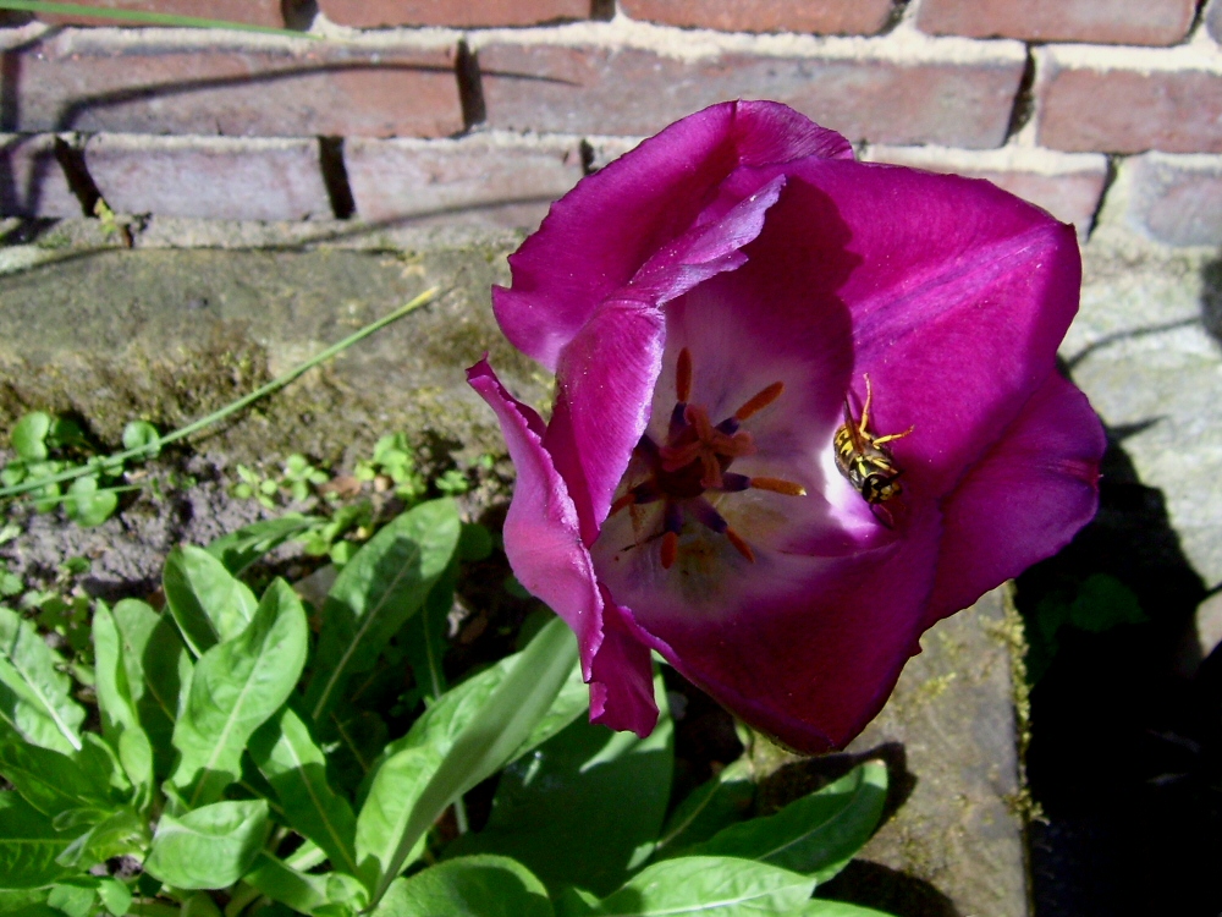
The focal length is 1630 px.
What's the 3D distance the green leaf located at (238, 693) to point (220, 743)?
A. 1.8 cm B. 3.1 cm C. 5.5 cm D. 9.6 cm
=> A. 1.8 cm
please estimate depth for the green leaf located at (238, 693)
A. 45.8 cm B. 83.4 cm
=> A. 45.8 cm
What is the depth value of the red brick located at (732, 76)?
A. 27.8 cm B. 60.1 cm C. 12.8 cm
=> B. 60.1 cm
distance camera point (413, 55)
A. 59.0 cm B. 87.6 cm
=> A. 59.0 cm
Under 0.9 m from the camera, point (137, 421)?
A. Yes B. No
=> A. Yes
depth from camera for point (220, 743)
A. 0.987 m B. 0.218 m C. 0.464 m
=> C. 0.464 m
